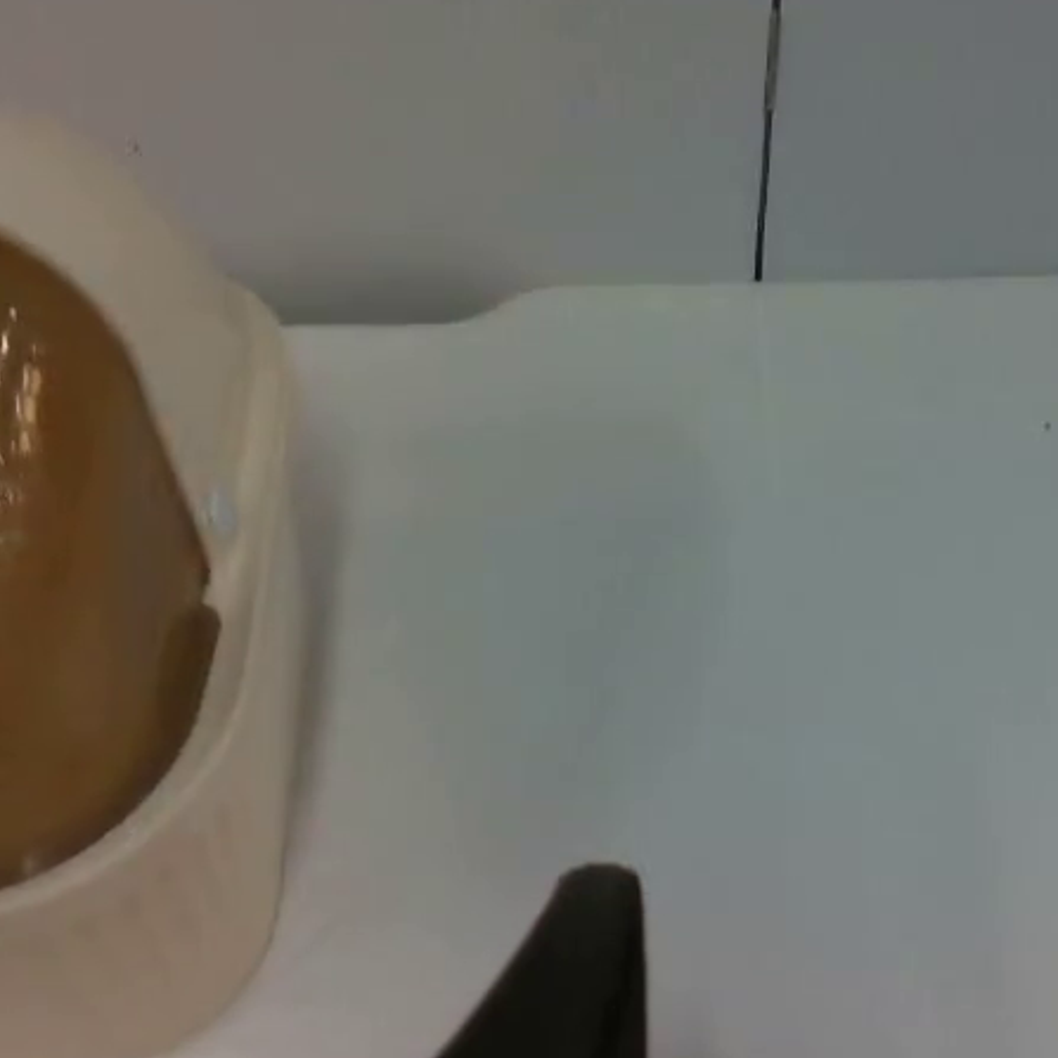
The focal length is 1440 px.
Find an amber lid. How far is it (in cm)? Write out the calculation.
Position in the image: (81, 616)
Endpoints: (84, 297), (84, 846)
Size in pixels = 846 − 297 = 549 px
Actual size ≈ 13.6 cm
Depth = focal length × actual size / size in pixels = 1440 × 13.6 / 549 = 35.7 cm
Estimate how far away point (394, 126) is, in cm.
65.2
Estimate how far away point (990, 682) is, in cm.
56.5
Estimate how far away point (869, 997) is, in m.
0.48
